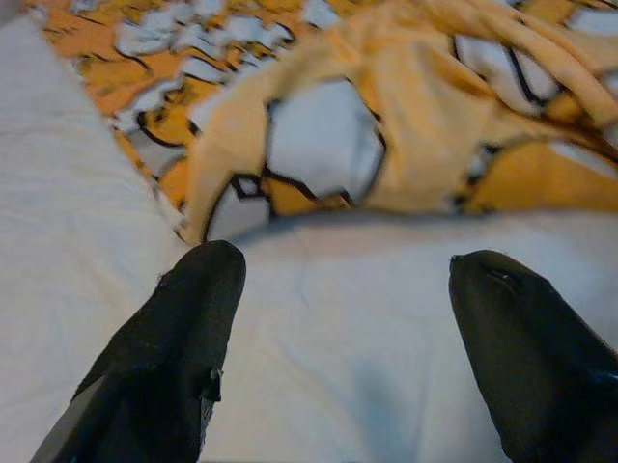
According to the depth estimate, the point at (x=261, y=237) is 321 millimeters from the camera.
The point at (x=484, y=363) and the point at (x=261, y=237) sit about 251 millimeters from each other.
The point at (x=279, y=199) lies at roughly 287 millimeters from the camera.
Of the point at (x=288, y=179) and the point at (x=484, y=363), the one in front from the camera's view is the point at (x=484, y=363).
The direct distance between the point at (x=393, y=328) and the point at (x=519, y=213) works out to 130 millimeters.
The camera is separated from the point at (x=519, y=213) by 290 millimeters.
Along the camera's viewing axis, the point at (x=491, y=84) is 300 millimeters out.
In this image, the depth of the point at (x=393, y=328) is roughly 264 millimeters.
